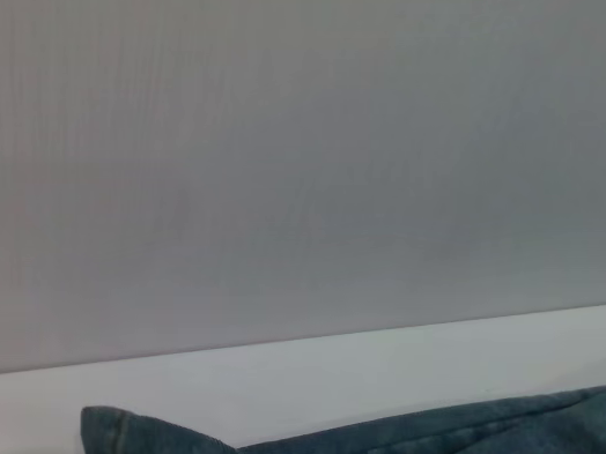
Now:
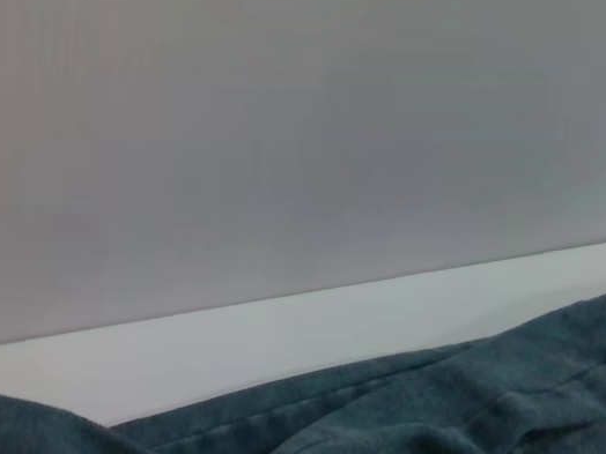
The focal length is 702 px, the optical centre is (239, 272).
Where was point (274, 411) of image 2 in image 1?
[394, 447]
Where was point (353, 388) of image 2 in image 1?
[472, 430]
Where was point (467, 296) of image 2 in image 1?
[586, 340]
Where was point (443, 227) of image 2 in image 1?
[568, 270]
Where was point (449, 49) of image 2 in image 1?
[602, 106]
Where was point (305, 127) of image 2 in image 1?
[450, 175]
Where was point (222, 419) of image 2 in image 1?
[345, 450]
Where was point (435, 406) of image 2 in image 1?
out of view
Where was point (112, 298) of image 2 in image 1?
[244, 322]
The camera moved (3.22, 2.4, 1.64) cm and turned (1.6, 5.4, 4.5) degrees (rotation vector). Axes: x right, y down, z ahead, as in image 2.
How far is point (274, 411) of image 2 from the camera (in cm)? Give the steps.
Same point in image 1: (394, 447)
Lens distortion: small
Corrected for the turn = (394, 447) rotated by (-1.6, -5.4, -4.5) degrees = (341, 455)
Parallax in x = 341 - 274 = 67 px
Pixels from centre = 341 - 239 = 102 px
Depth = (focal length * move right - pixels from centre * move ahead) / parallax = (702 * 3.22 - 102 * 1.64) / 67 = (2260.44 - 167.28) / 67 = 2093.16 / 67 = 31.2 cm
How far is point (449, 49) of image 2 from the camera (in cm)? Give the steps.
Same point in image 1: (602, 106)
Lens distortion: small
Corrected for the turn = (602, 106) rotated by (-1.6, -5.4, -4.5) degrees = (507, 109)
Parallax in y = 109 - 49 = 60 px
Pixels from centre = 109 - 272 = -163 px
Depth = (focal length * move down - pixels from centre * move ahead) / parallax = (702 * 2.4 - (-163) * 1.64) / 60 = (1684.8 - (-267.32)) / 60 = 1952.12 / 60 = 32.5 cm
